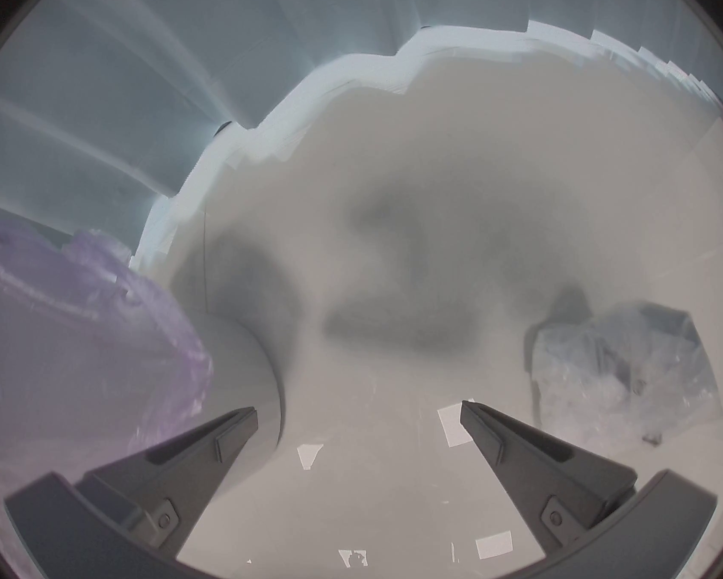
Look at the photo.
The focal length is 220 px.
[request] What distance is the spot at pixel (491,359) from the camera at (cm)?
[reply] 14.6
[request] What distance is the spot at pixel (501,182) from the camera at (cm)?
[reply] 17.2
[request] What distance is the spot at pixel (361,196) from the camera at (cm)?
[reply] 21.3
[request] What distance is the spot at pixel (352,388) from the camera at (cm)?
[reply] 17.4
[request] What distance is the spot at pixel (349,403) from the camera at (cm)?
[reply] 17.2
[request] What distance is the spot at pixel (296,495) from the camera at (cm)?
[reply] 16.5
